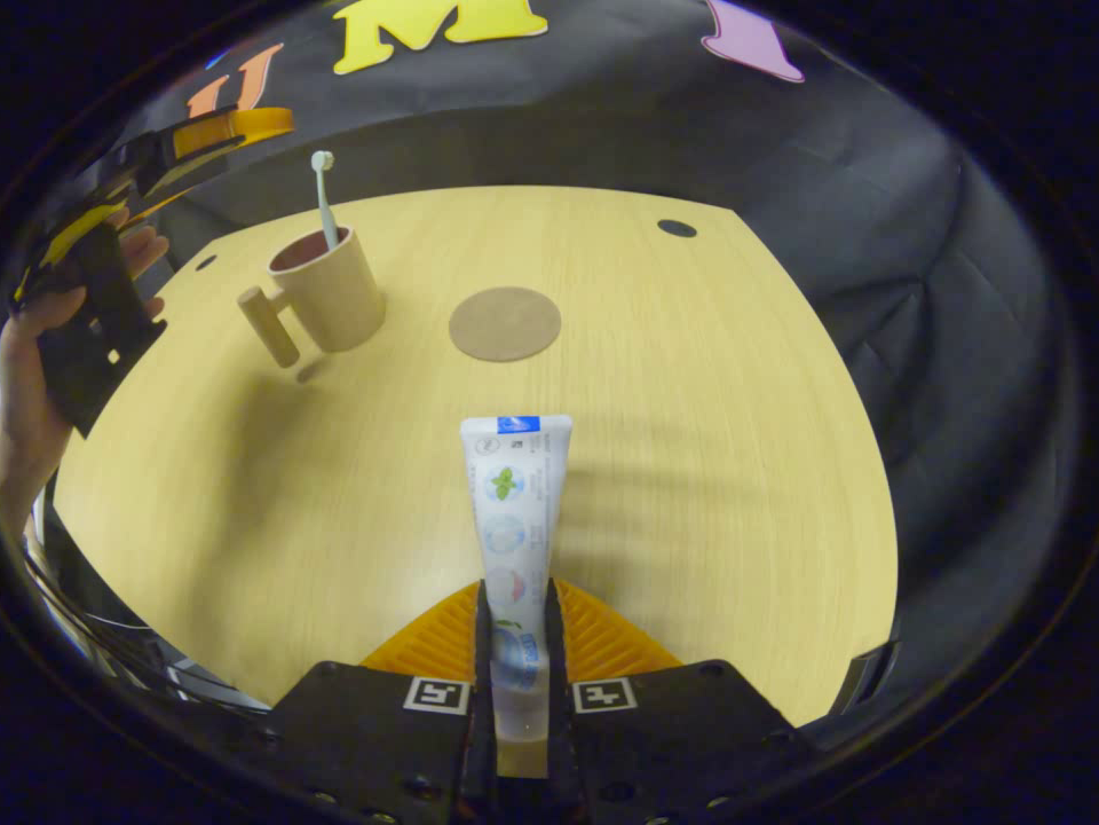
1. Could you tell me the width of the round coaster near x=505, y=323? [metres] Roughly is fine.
0.10 metres
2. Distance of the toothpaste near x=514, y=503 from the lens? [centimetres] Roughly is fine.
12 centimetres
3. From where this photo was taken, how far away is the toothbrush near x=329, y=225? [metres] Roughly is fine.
0.23 metres
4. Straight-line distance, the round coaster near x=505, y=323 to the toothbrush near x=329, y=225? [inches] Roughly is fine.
7 inches
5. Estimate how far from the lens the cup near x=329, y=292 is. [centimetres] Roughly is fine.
24 centimetres
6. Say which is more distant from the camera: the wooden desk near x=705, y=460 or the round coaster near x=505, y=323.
The round coaster
